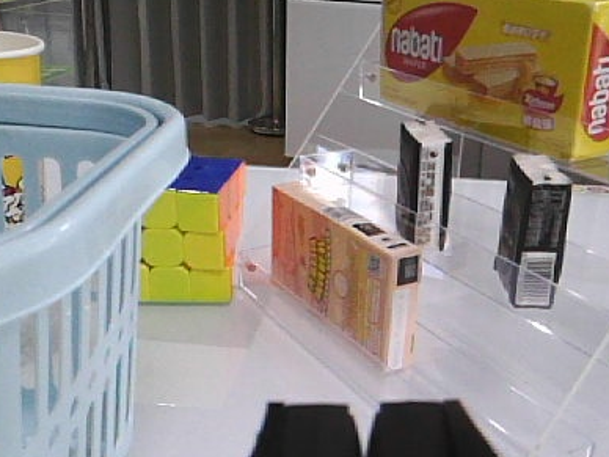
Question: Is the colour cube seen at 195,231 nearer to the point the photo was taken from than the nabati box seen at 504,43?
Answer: no

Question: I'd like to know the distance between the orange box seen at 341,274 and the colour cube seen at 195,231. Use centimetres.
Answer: That's roughly 11.5 cm.

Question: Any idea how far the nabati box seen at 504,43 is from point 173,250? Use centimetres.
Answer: Around 27.0 cm.

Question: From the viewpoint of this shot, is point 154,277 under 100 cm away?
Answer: yes

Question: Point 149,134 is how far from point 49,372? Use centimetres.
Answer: Estimated: 10.7 cm.

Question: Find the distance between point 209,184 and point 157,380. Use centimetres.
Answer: About 14.8 cm apart.

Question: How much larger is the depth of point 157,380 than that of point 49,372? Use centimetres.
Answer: Something like 21.1 cm.

